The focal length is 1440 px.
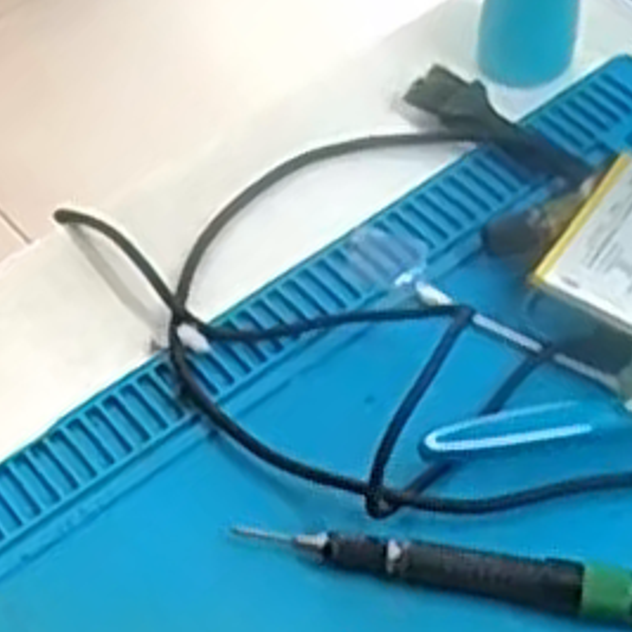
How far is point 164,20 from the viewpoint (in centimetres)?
176.0

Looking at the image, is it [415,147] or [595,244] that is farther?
[415,147]

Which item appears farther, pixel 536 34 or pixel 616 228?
pixel 536 34

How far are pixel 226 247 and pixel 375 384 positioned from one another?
2.98 inches

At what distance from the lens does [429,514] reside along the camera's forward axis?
416 millimetres

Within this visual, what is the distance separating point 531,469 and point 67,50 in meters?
1.375

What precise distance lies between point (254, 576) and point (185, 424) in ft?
0.182

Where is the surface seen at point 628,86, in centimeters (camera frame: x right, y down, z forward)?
(11.3, -8.3, 52.5)

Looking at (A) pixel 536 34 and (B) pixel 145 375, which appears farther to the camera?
(A) pixel 536 34

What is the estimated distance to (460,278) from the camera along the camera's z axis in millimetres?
473

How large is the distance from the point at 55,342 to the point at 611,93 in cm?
22.0

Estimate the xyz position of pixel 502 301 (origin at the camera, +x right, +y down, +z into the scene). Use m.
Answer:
(0.060, -0.005, 0.468)

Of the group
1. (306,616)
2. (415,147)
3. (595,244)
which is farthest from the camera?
(415,147)

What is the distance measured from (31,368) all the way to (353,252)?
112 millimetres

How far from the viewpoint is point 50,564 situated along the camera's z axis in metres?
0.411

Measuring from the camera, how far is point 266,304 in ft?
1.532

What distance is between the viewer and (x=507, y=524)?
0.417m

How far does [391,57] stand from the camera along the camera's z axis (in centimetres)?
53.4

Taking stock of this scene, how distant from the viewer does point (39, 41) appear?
1703 millimetres

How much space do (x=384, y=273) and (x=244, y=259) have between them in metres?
0.048

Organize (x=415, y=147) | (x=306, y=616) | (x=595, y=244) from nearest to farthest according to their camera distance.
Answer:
(x=306, y=616), (x=595, y=244), (x=415, y=147)

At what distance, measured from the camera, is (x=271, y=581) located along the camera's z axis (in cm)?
40.4

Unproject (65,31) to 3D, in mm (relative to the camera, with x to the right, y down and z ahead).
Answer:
(-302, -342, 1703)
